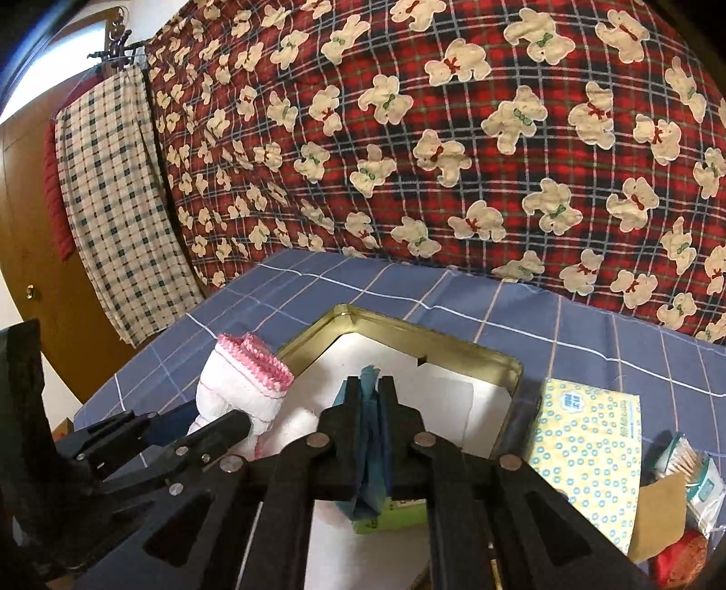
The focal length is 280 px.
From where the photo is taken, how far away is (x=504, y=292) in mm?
336

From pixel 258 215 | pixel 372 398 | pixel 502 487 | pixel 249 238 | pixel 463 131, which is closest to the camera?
pixel 502 487

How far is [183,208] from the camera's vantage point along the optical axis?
0.701 m

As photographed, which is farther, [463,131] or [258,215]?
[258,215]

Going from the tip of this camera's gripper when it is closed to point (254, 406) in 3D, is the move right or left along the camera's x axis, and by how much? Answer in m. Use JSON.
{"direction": "left", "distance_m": 0.063}

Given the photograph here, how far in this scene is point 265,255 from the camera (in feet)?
2.190

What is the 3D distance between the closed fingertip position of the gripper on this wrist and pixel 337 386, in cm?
13.4

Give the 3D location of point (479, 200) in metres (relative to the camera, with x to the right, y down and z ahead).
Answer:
(0.137, -0.135, 0.300)

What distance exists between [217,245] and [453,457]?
2.796 ft

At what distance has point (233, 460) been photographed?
6.4cm

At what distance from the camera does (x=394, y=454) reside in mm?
73

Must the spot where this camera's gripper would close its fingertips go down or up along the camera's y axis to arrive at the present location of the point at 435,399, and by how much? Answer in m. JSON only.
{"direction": "down", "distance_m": 0.038}

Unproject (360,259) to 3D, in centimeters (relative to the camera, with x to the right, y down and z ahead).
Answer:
(-1.0, -9.2, 47.9)

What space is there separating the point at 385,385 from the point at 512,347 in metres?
0.216

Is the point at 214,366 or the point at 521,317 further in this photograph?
the point at 521,317

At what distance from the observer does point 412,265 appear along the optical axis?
428mm

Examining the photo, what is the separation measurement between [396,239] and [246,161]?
344mm

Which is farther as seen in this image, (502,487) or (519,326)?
(519,326)

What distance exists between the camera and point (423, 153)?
295 mm

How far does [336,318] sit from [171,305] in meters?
0.849

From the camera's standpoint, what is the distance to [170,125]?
0.529m

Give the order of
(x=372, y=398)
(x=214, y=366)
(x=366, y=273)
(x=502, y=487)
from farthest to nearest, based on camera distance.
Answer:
(x=366, y=273) → (x=214, y=366) → (x=372, y=398) → (x=502, y=487)

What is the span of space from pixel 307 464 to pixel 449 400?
0.183m

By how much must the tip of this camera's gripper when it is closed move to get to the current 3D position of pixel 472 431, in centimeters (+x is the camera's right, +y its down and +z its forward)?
(8.2, 5.7, 6.5)

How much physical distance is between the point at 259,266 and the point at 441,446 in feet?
1.777

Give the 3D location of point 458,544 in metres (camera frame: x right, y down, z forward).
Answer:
(0.018, 0.046, 0.039)

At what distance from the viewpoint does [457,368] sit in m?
0.241
